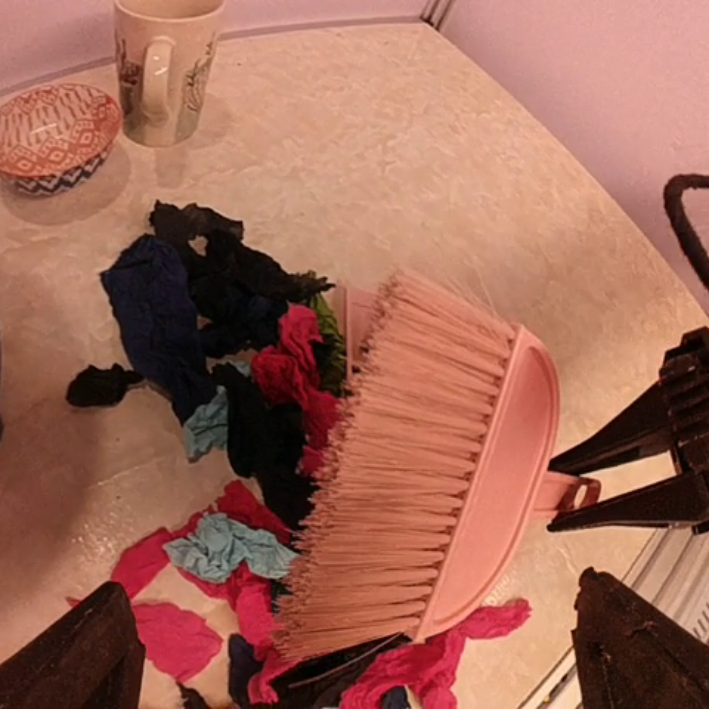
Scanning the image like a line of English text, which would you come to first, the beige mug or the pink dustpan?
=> the beige mug
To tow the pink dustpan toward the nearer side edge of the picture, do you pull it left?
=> no
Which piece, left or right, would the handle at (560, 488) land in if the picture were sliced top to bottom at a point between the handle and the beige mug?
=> right
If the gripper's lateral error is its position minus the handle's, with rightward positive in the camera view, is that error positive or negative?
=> negative
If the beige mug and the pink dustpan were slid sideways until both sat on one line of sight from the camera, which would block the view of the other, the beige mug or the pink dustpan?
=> the pink dustpan
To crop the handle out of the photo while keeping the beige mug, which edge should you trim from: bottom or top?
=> bottom
